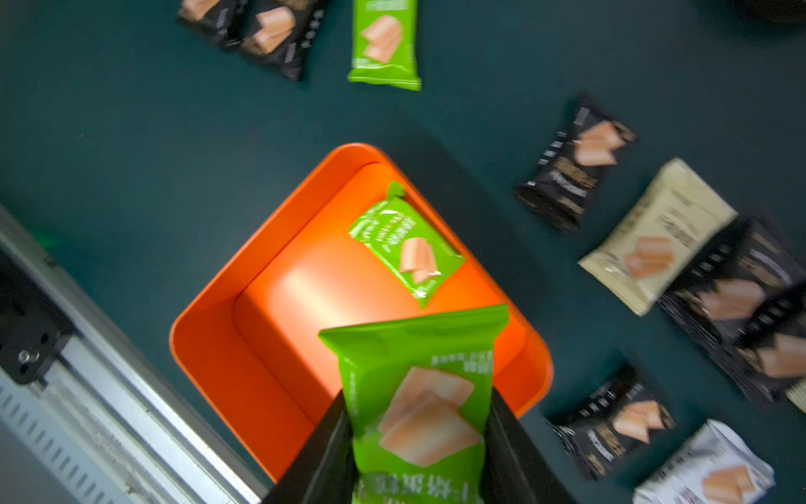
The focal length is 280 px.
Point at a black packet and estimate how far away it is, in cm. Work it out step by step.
Position in the image: (575, 163)
Endpoints: (549, 146), (600, 181)
Size in the image = √((600 − 549)² + (181 − 146)²) = 62 px
Physical size ≈ 4.4 cm
Depth = focal length × physical size / size in the image = 280 × 4.4 / 62 = 19.9 cm
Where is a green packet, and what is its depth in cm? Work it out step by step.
Position in the image: (393, 229)
Endpoints: (372, 206), (444, 280)
Size in the image = √((444 − 372)² + (280 − 206)²) = 103 px
Physical size ≈ 7.6 cm
Depth = focal length × physical size / size in the image = 280 × 7.6 / 103 = 20.7 cm
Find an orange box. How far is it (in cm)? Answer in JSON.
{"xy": [303, 280], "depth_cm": 23.8}
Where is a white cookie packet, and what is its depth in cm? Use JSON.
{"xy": [715, 471], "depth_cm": 20.1}
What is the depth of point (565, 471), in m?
0.224
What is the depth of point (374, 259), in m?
0.232
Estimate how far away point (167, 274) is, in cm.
25.0
